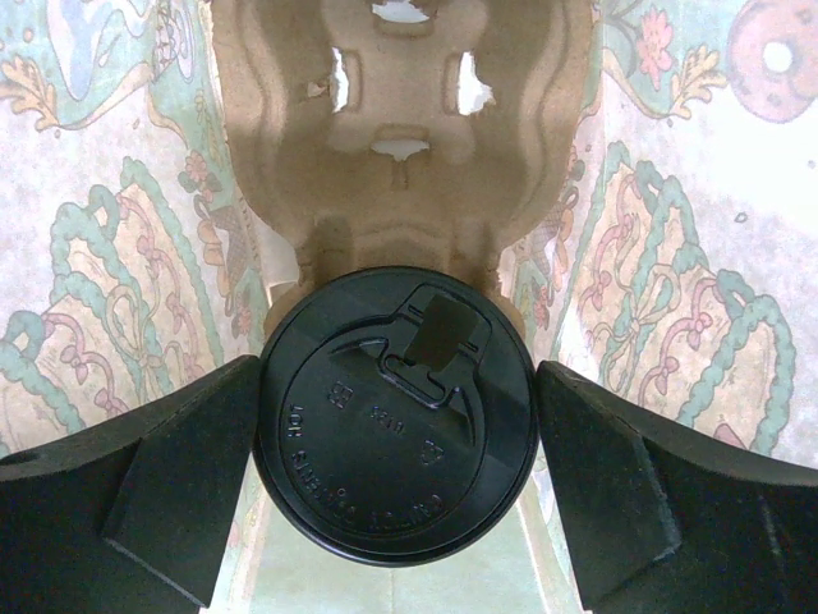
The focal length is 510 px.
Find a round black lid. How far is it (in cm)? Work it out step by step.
Pixel: (396, 444)
Edge pixels: (384, 565), (413, 269)
Span in the image = √((413 - 384)² + (565 - 269)²) = 297 px
Physical span ≈ 8.1 cm
Depth = focal length × physical span / span in the image = 510 × 8.1 / 297 = 13.9 cm
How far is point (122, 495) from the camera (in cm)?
7.6
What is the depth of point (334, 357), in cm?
13.6
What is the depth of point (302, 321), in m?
0.137
